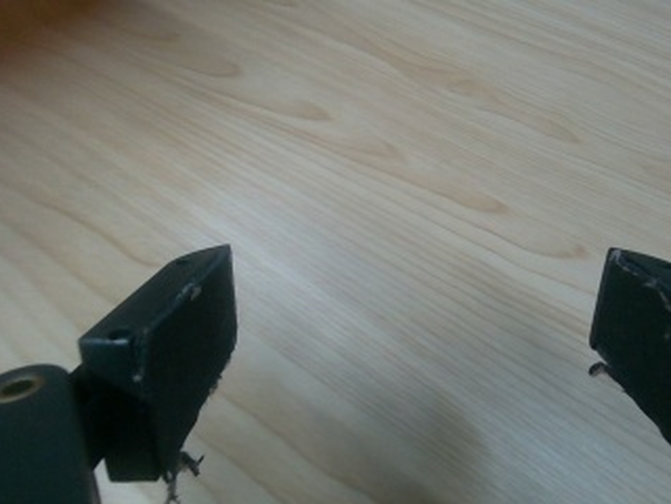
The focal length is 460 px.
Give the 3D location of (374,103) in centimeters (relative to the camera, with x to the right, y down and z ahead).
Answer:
(1.8, -6.6, 20.2)

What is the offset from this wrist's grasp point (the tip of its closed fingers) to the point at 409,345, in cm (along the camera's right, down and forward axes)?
(0.6, 2.0, 2.8)

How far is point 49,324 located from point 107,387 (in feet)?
0.302

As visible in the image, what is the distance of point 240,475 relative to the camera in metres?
0.120

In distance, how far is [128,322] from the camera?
0.068 m

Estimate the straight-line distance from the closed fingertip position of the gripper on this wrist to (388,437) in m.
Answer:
0.045

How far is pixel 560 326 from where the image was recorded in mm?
143

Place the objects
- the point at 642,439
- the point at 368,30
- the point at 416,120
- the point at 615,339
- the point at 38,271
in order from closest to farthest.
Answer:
the point at 615,339
the point at 642,439
the point at 38,271
the point at 416,120
the point at 368,30

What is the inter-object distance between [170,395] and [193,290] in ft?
0.056

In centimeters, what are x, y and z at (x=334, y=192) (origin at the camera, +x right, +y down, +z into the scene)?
(0.0, -2.3, 17.3)

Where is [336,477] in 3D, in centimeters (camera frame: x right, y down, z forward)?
(0.0, 5.9, 11.9)

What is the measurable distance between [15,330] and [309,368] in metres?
0.087

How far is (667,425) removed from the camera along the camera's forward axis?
7.3 cm

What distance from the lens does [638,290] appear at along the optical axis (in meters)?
0.079

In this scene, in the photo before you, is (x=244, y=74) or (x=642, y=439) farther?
(x=244, y=74)

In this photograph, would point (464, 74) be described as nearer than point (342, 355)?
No

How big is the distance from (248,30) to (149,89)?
6.0 cm

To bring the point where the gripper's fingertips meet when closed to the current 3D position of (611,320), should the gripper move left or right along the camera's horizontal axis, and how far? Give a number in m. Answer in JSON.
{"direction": "right", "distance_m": 0.038}

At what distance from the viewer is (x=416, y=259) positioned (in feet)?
0.516

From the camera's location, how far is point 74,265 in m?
0.153

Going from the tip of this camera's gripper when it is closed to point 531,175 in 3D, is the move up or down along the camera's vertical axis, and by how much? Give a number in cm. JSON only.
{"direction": "up", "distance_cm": 4.0}

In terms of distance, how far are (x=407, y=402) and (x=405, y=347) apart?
0.017 metres

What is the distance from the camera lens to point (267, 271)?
0.503ft

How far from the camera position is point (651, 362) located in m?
0.077

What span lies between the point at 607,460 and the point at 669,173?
129mm

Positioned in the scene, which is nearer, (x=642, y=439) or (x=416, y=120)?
(x=642, y=439)

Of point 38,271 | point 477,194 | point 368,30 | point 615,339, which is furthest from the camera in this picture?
point 368,30
